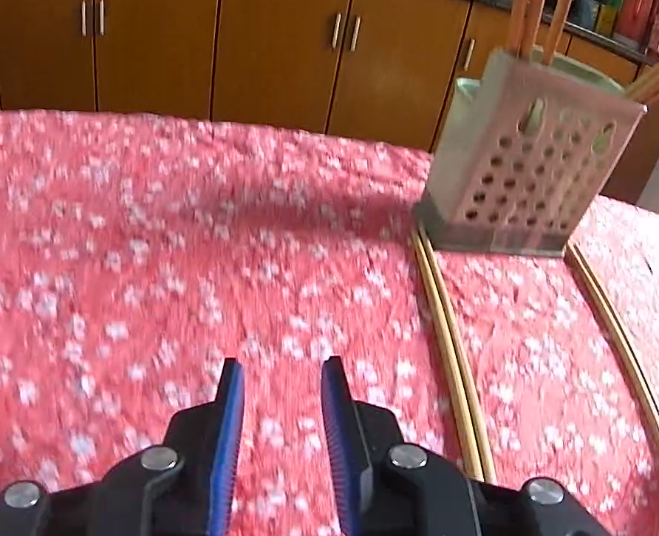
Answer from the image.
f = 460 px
[request] The point at <448, 244> further away than the point at <286, 49>?
[reply] No.
[request] Say the depth of the point at <386, 208>. Tell me briefly.
[reply] Approximately 33.7 cm.
[request] Depth to the point at <453, 12>, please. Tell me briefly.
[reply] 122.5 cm from the camera.
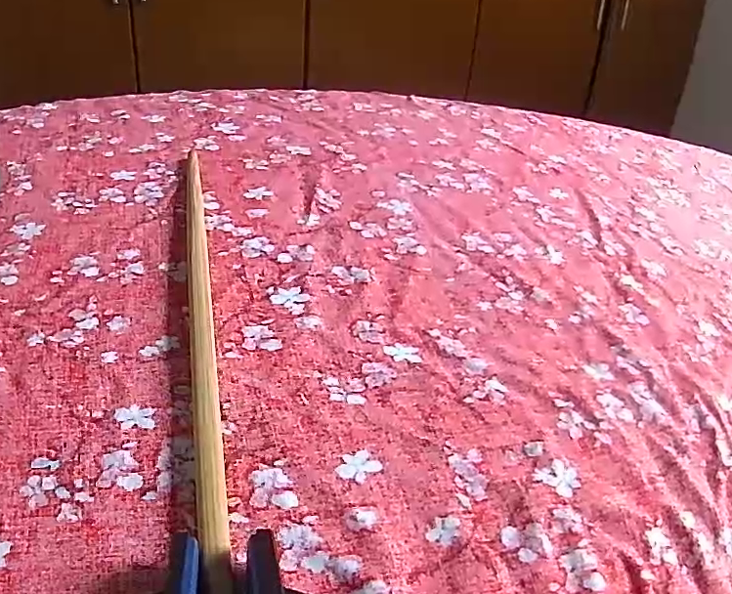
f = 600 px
[request] The point at <55, 394> further away than the point at <322, 584>?
[reply] Yes.
[request] Say the depth of the point at <46, 491>. Tell me briefly.
[reply] Approximately 12.4 cm.
[request] Depth to the point at <546, 220>, please. Tell me briefly.
[reply] 26.4 cm from the camera.
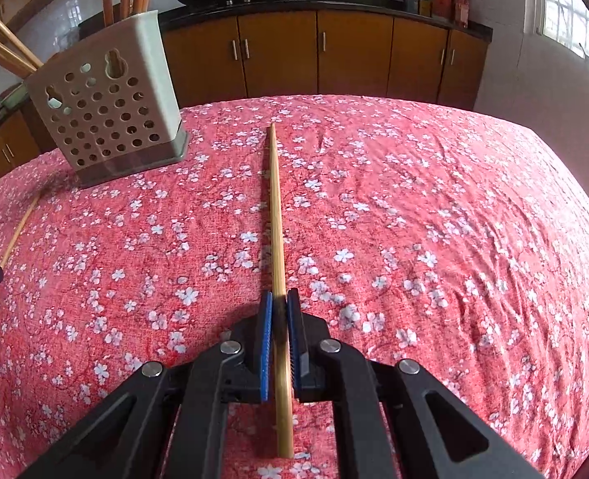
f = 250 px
[request] The point at <313, 379> further away than the point at <137, 60>?
[reply] No.
[request] Say the depth of the point at <225, 323>. Tell me briefly.
[reply] Approximately 12.5 cm.
[request] Depth to the point at <190, 197>, please. Tell me briefly.
[reply] 18.3 cm from the camera.
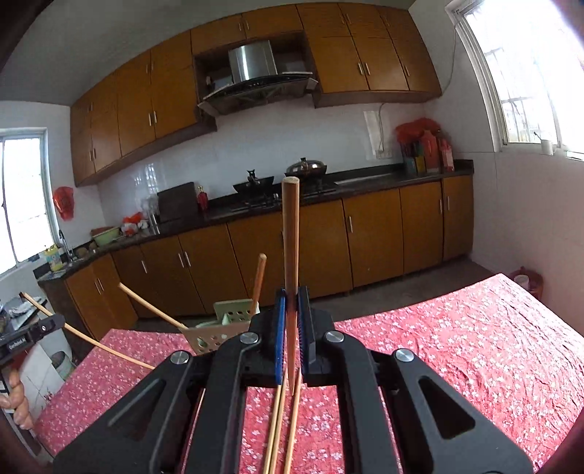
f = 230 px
[request] Say the depth of the point at <118, 238>. Tell me briefly.
[reply] Approximately 173.4 cm.
[request] Depth to the point at <151, 131>, please. Tell me briefly.
[reply] 141.0 cm from the camera.
